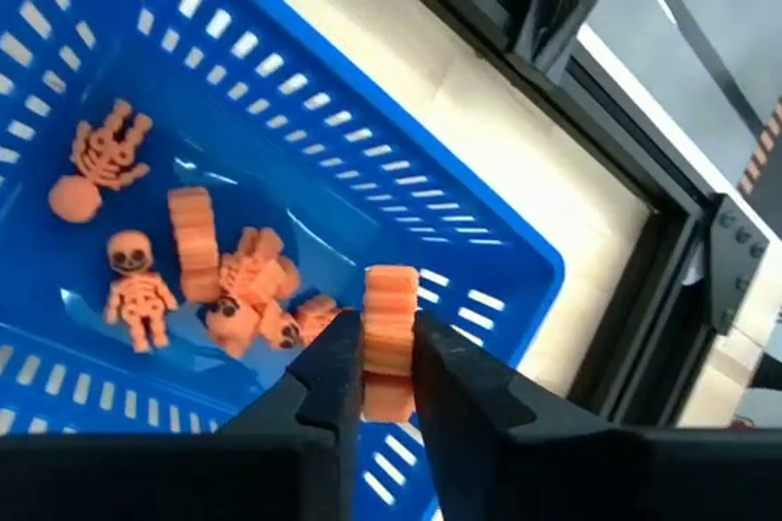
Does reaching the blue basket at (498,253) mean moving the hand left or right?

Pretty sure it's right.

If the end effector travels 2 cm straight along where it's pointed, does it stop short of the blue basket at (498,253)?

yes

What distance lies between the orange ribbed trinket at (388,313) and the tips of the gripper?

The gap is 1.2 cm.

